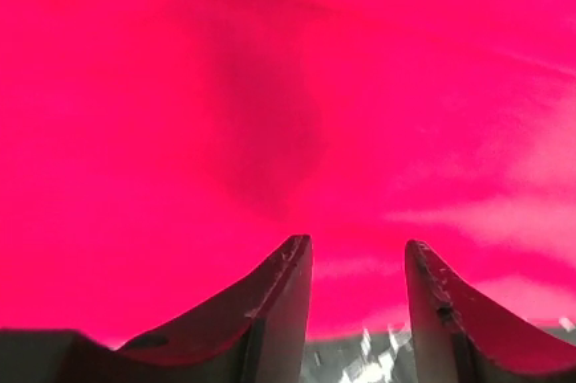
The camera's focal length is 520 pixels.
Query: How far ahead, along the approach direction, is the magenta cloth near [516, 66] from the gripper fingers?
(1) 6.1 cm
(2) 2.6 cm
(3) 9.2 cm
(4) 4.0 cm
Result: 1
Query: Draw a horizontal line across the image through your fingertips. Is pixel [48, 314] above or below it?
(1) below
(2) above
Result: 1
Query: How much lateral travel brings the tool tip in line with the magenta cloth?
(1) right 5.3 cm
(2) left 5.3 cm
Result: 1
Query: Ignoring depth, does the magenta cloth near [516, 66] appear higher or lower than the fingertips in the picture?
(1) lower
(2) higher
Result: 2
